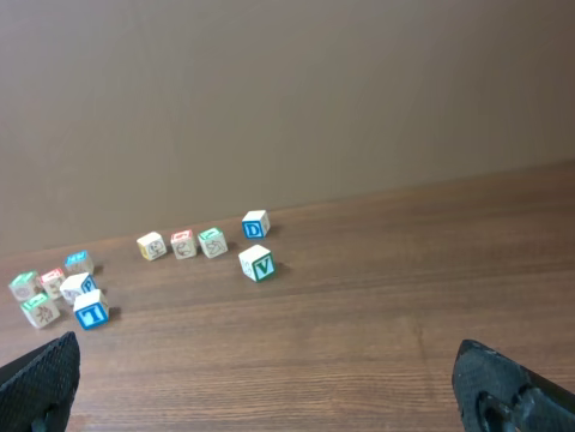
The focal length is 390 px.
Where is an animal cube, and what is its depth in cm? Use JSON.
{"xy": [255, 258], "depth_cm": 44.2}
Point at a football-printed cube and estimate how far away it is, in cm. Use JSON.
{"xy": [255, 223], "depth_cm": 53.4}
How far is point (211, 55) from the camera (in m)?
0.543
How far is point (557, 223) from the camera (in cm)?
39.8
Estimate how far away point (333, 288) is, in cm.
39.7
